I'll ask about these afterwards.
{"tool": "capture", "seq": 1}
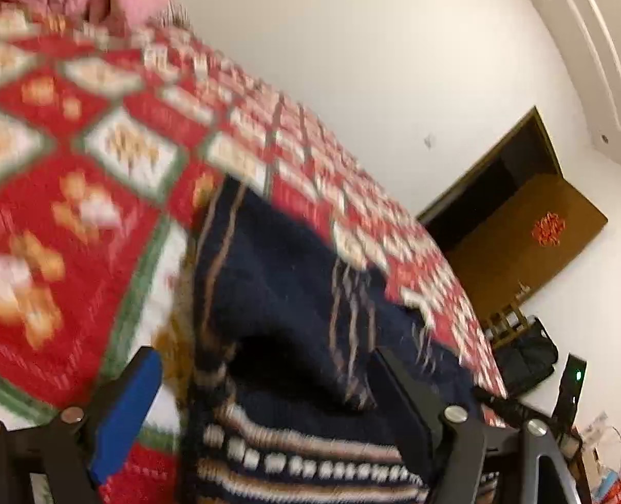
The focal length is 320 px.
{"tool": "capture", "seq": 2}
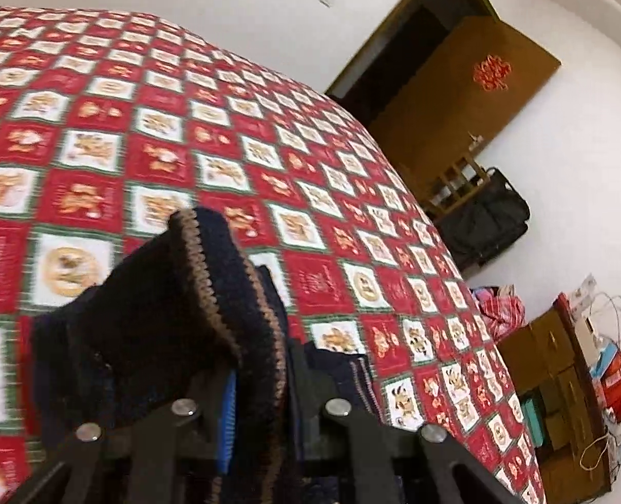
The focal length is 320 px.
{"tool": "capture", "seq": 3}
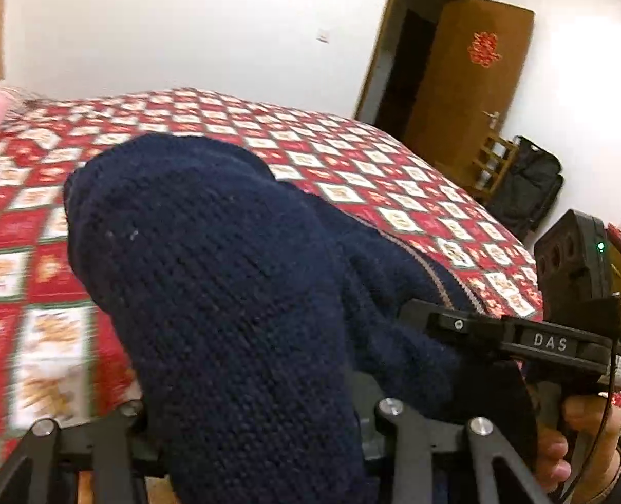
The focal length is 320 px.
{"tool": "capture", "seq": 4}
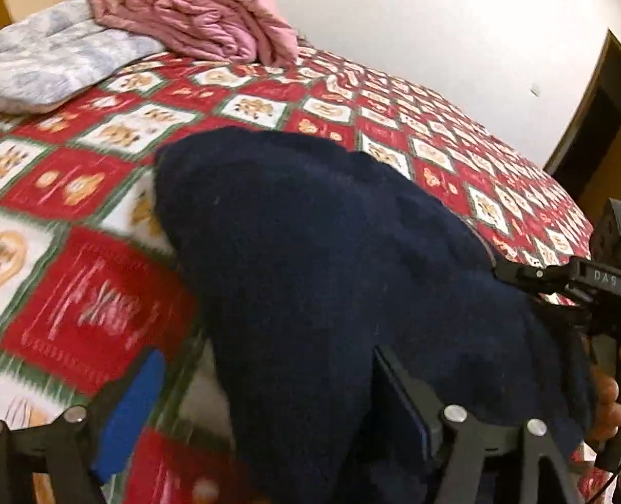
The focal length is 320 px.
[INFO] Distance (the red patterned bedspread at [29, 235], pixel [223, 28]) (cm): 57.6
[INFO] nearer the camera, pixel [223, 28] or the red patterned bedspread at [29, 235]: red patterned bedspread at [29, 235]
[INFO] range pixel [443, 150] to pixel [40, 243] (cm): 61.7
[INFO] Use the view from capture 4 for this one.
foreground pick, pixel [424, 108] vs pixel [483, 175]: pixel [483, 175]
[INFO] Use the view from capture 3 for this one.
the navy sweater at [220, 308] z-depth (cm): 6.6
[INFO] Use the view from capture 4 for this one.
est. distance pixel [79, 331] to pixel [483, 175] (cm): 64.6
